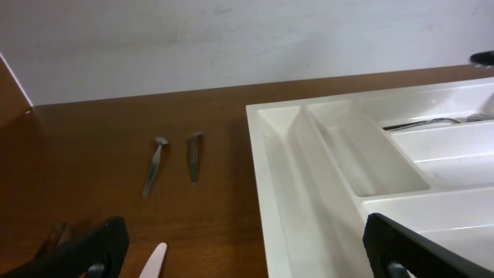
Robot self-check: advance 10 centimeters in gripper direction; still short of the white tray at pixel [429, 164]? yep
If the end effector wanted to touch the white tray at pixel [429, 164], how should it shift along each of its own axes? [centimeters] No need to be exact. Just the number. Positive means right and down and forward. (25, 11, 22)
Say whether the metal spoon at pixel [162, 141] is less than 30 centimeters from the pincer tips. nope
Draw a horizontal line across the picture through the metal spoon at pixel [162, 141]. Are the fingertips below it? yep
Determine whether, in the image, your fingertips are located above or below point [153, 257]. above
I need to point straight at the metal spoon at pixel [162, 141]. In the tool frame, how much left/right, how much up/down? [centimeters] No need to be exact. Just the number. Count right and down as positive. (-15, 12)
